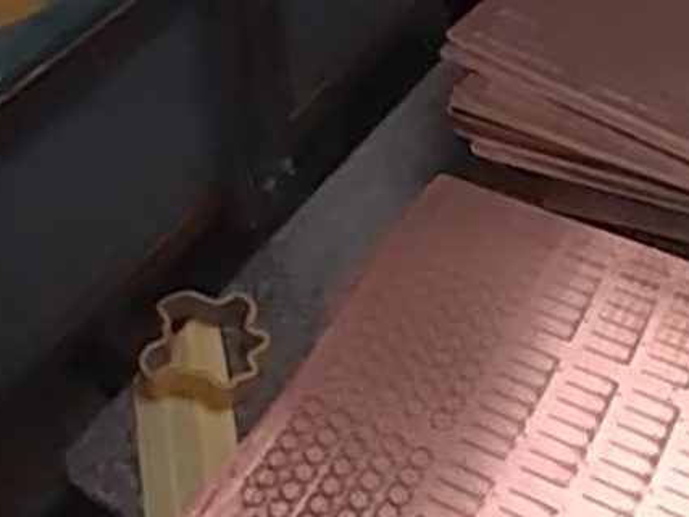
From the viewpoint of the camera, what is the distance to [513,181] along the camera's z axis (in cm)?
69.2

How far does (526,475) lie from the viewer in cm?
53.0

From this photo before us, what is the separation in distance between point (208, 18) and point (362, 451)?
0.225 meters

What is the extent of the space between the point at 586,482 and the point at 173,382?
24.6 cm

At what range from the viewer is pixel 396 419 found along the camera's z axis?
55.4cm

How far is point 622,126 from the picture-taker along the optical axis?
65.5cm

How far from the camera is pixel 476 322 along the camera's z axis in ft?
1.927

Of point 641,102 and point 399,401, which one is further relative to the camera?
point 641,102

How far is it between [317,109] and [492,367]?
0.245 metres

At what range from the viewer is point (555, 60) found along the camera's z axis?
695 millimetres

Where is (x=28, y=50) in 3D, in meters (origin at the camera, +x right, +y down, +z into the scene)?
(-0.145, -0.095, 0.510)

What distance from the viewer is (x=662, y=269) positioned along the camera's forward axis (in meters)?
0.613

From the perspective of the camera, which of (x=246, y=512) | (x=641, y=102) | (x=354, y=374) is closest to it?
(x=246, y=512)

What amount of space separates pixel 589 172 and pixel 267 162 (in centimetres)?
18.8

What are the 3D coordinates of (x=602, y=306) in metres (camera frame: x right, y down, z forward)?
(0.133, 0.024, 0.596)

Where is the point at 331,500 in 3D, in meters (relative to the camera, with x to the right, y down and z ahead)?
(-0.006, 0.110, 0.520)

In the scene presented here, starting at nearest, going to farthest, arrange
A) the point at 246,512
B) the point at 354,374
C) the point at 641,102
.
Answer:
the point at 246,512 → the point at 354,374 → the point at 641,102

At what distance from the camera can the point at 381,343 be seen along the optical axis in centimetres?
58.3

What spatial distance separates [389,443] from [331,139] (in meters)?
0.284

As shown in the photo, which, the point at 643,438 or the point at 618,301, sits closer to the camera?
the point at 643,438

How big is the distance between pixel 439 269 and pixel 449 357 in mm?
63

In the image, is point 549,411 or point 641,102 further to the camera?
point 641,102

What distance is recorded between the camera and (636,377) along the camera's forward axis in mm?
568
